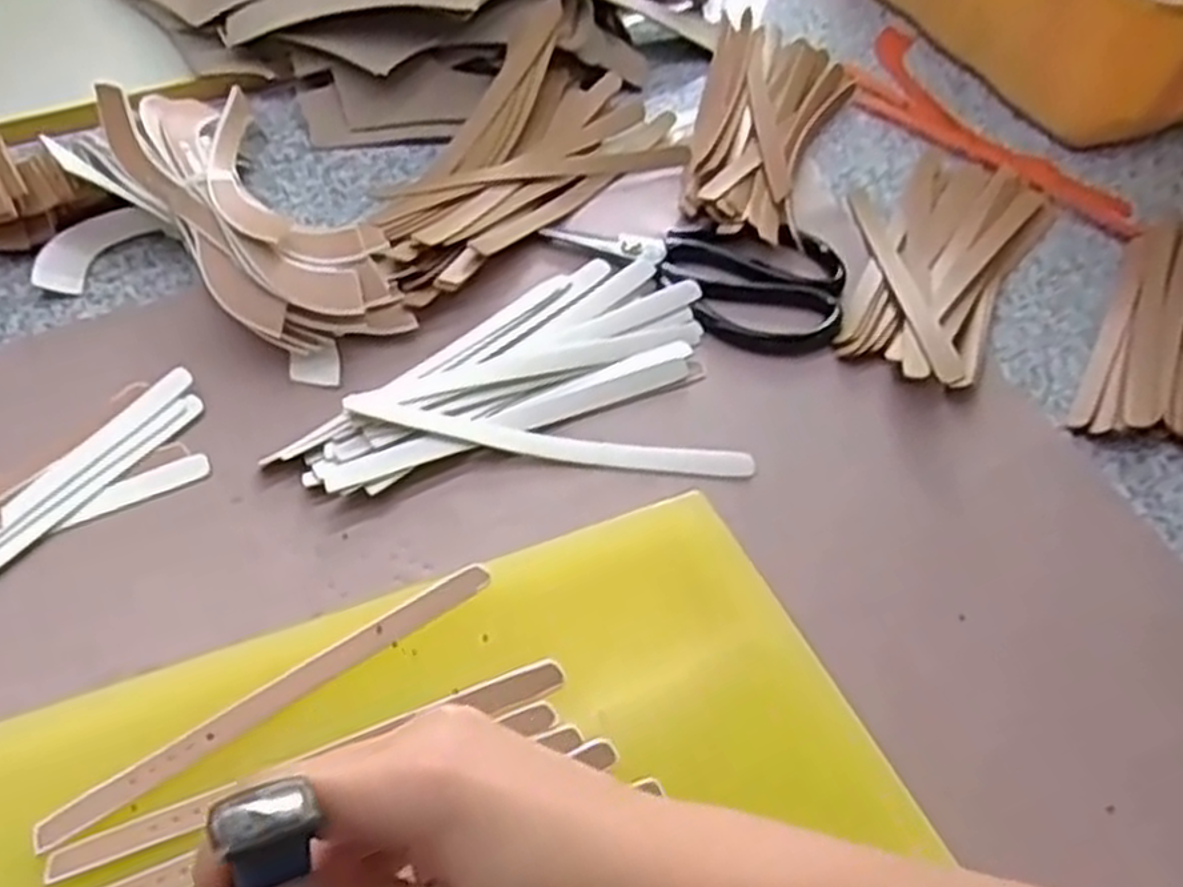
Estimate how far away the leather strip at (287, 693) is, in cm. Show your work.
Opposite edges: (32, 843), (485, 571)
True size across the view ≈ 21.0 cm
Size in pixels = √((485 − 32)² + (843 − 571)²) = 528 px
Focal length ≈ 1010 px
Distance = focal length × true size / size in pixels = 1010 × 21.0 / 528 = 40.2 cm
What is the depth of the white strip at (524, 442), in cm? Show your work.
Opposite edges: (344, 408), (752, 476)
True size across the view ≈ 20.1 cm
Size in pixels = √((752 − 344)² + (476 − 408)²) = 414 px
Distance = focal length × true size / size in pixels = 1010 × 20.1 / 414 = 49.0 cm
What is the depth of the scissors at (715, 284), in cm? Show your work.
Opposite edges: (544, 238), (840, 261)
True size across the view ≈ 16.9 cm
Size in pixels = √((840 − 544)² + (261 − 238)²) = 297 px
Distance = focal length × true size / size in pixels = 1010 × 16.9 / 297 = 57.5 cm
